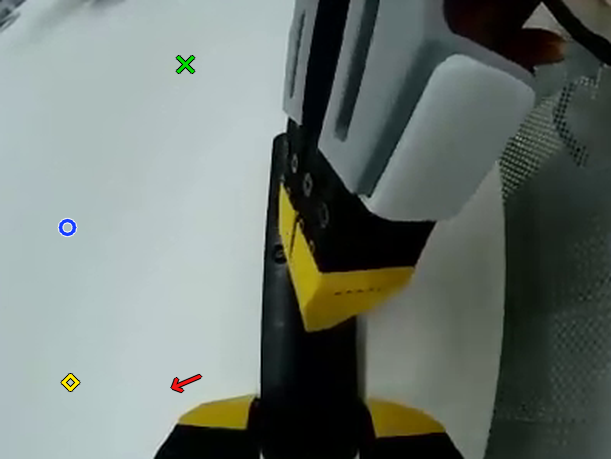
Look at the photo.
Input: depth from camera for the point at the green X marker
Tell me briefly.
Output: 222 mm or so.
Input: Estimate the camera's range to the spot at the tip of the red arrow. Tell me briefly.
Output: About 129 mm from the camera.
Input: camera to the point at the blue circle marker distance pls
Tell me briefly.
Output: Close to 166 mm.
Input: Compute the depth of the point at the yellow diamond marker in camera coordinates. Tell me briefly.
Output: Estimated at 127 mm.
